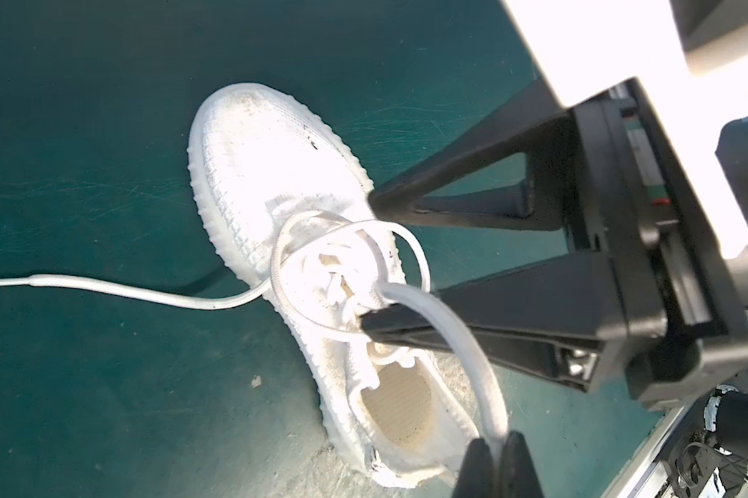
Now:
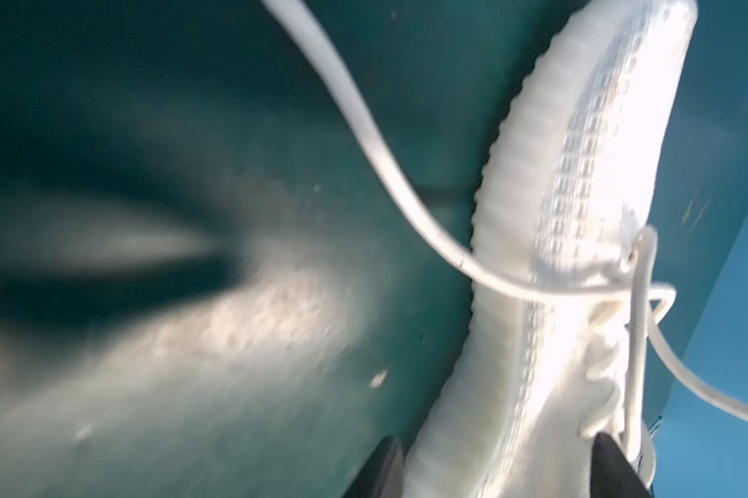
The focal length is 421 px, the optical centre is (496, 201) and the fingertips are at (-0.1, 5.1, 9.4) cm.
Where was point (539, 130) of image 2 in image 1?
[209, 216]
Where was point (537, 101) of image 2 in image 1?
[201, 204]
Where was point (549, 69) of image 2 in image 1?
[195, 186]
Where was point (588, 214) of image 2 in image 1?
[247, 235]
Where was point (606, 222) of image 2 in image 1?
[258, 232]
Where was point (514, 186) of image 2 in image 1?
[226, 248]
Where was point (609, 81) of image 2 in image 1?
[210, 170]
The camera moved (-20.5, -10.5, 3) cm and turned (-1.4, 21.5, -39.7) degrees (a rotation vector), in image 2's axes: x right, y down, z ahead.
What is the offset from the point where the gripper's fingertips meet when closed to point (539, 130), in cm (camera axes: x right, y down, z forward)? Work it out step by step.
In image 1: (209, 216)
Lens distortion: small
Corrected for the turn = (209, 216) rotated by (1.4, -21.5, 39.7) degrees = (-9, -127)
Disparity in x = -9 − 539 = -548 px
Pixels from centre = -9 − 496 = -505 px
Depth = (focal length × move right − pixels from centre × move ahead) ÷ disparity = (421 × (-20.5) − (-505) × 3) ÷ (-548) = (-8630.5 − (-1515)) ÷ (-548) = -7115.5 ÷ (-548) = 13.0 cm
Right of the camera = (x − centre x) × depth ÷ focal length = (539 − 496) × 13.0 ÷ 421 = 1.3 cm
Down from the camera = (y − centre y) × depth ÷ focal length = (130 − 201) × 13.0 ÷ 421 = -2.2 cm
From the fingertips = (right, down, depth) − fingertips = (1.3, -2.2, 13.0) − (-0.1, 5.1, 9.4) = (1.4, -7.3, 3.6) cm
Between the fingers? no
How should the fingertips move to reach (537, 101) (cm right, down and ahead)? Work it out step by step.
In image 1: (201, 204)
Lens distortion: small
Corrected for the turn = (201, 204) rotated by (1.4, -21.5, 39.7) degrees = (-9, -149)
Disparity in x = -9 − 537 = -546 px
Pixels from centre = -9 − 496 = -505 px
Depth = (focal length × move right − pixels from centre × move ahead) ÷ disparity = (421 × (-20.5) − (-505) × 3) ÷ (-546) = (-8630.5 − (-1515)) ÷ (-546) = -7115.5 ÷ (-546) = 13.0 cm
Right of the camera ≈ 1.3 cm
Down from the camera ≈ -2.9 cm
From the fingertips = (right, down, depth) − fingertips = (1.3, -2.9, 13.0) − (-0.1, 5.1, 9.4) = (1.4, -8.0, 3.6) cm
Between the fingers? no
